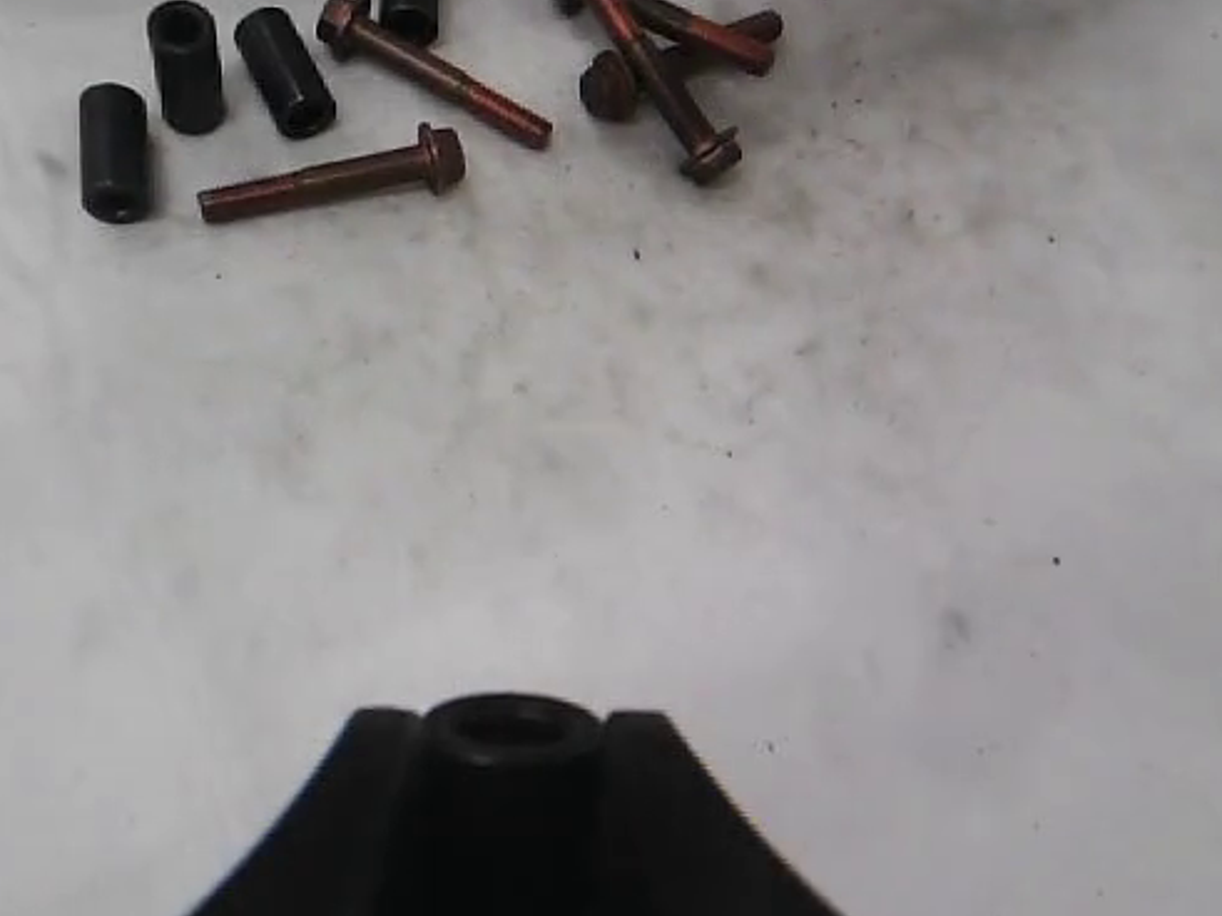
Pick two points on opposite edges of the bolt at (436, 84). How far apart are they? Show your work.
True size: about 6.9 cm
Opposite edges: (324, 7), (527, 146)
Size in pixels = sqrt((527 - 324)^2 + (146 - 7)^2) = 246 px
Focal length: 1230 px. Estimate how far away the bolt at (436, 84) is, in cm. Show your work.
Distance = focal length * true size / size in pixels = 1230 * 6.9 / 246 = 34.5 cm
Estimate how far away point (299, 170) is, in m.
0.345
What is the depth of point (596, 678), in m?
0.301
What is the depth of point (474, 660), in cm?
29.8
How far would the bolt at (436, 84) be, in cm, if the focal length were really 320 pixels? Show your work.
Distance = focal length * true size / size in pixels = 320 * 6.9 / 246 = 9.0 cm
